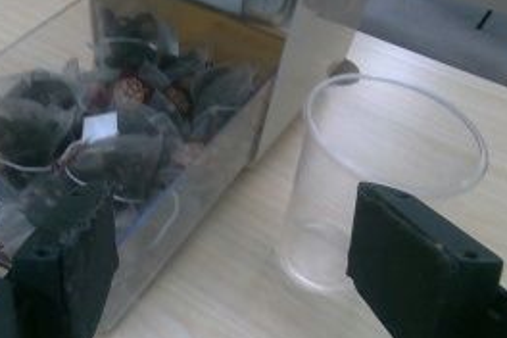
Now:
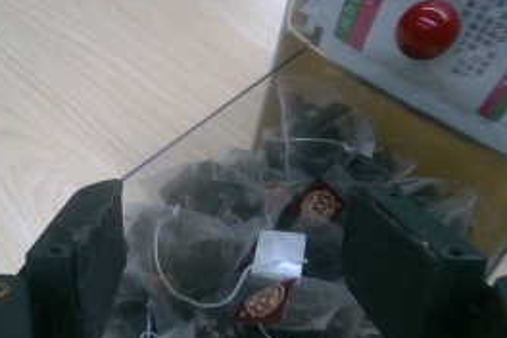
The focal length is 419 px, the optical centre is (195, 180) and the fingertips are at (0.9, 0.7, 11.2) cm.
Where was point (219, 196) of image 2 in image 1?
[49, 96]
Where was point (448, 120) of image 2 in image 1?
out of view
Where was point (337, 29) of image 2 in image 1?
out of view
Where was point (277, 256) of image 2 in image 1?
[97, 133]
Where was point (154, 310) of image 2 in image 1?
out of view
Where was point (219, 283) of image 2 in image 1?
[43, 154]
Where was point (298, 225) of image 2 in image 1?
[113, 108]
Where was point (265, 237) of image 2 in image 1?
[89, 122]
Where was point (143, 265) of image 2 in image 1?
out of view
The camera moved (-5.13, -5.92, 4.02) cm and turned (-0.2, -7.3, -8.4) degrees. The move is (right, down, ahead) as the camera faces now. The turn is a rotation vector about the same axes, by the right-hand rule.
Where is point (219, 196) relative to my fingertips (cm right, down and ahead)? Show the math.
Match in image 1: (49, 96)
Lens distortion: small
With the camera's turn undone = (49, 96) rotated by (0.2, 7.3, 8.4) degrees = (120, 81)
Disparity in y = 81 - 196 = -115 px
Pixels from centre = 81 - 180 = -99 px
Depth = (focal length * move down - pixels from centre * move ahead) / disparity = (419 * (-5.92) - (-99) * 4.02) / (-115) = (-2480.48 - (-397.98)) / (-115) = -2082.5 / (-115) = 18.1 cm
Right of the camera = (x - centre x) * depth / focal length = (219 - 195) * 18.1 / 419 = 1.0 cm
Down from the camera = (y - centre y) * depth / focal length = (196 - 180) * 18.1 / 419 = 0.7 cm
Offset = (right, down, depth) - fingertips = (1.0, 0.7, 18.1) - (0.9, 0.7, 11.2) = (0.1, 0.0, 6.9) cm
Between the fingers? no
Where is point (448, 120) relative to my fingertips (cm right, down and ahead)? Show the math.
Match in image 1: out of view, so can't triangulate
Estimated depth ~ 14.3 cm
Right of the camera = (x - centre x) * depth / focal length = (448 - 195) * 14.3 / 419 = 8.6 cm
Down from the camera = (y - centre y) * depth / focal length = (120 - 180) * 14.3 / 419 = -2.0 cm
Offset = (right, down, depth) - fingertips = (8.6, -2.0, 14.3) - (0.9, 0.7, 11.2) = (7.7, -2.7, 3.1) cm
Between the fingers? no
